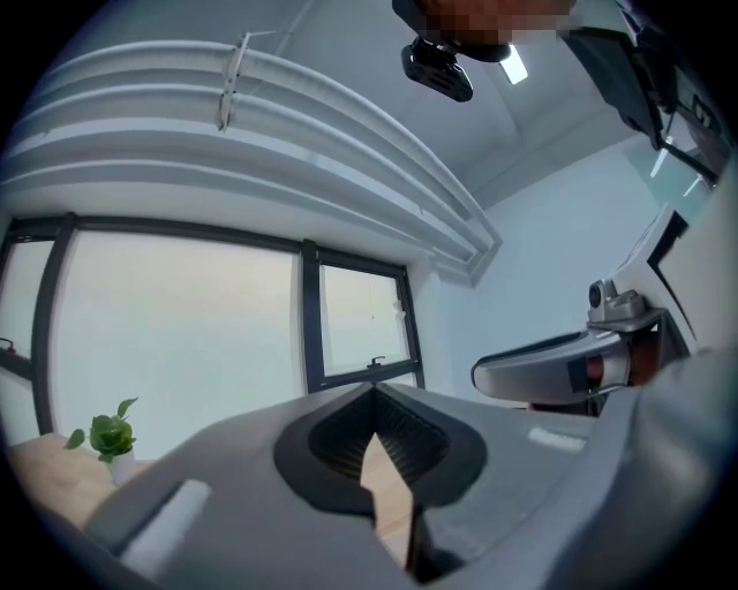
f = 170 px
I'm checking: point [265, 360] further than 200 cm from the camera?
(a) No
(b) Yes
(a)
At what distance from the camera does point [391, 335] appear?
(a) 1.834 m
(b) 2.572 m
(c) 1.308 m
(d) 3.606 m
(c)
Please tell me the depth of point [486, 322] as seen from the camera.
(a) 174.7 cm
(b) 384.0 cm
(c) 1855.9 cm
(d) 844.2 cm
(a)
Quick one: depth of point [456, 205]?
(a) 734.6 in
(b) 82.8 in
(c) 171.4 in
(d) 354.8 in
(b)
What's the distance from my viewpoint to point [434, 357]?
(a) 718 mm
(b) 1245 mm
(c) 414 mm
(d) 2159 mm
(b)
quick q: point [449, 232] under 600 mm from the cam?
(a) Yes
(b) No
(b)
